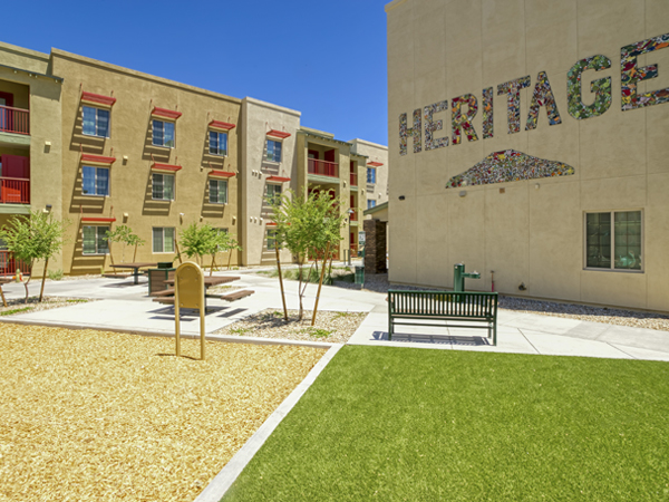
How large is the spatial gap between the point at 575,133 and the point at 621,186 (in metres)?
1.91

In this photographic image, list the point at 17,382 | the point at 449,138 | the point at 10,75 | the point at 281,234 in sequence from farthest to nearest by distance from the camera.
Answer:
the point at 10,75 > the point at 449,138 > the point at 281,234 > the point at 17,382

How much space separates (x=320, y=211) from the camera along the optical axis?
7871 millimetres

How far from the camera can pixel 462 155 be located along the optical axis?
12.4 metres

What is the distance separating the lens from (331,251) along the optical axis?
8.47 metres

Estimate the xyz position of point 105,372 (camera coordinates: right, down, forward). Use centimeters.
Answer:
(-331, 175, 520)

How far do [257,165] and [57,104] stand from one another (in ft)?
37.5

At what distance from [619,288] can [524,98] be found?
6.11 metres

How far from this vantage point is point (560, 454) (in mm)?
3162

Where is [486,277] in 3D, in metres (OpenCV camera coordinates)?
(5.04, 0.87, 11.91)

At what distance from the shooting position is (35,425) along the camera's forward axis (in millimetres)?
3734

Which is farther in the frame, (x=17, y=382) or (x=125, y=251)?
(x=125, y=251)

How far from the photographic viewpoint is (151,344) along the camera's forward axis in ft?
21.8

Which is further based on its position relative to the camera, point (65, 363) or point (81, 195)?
point (81, 195)

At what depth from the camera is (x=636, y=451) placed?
126 inches

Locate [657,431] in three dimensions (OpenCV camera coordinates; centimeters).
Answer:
(316, 176, 352)

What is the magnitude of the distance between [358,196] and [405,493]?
104ft

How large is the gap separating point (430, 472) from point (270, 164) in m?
25.6

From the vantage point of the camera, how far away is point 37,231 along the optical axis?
10.5 m

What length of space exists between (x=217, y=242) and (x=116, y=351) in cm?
576

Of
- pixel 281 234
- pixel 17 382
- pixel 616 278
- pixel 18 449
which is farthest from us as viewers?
pixel 616 278

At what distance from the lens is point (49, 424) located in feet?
12.3
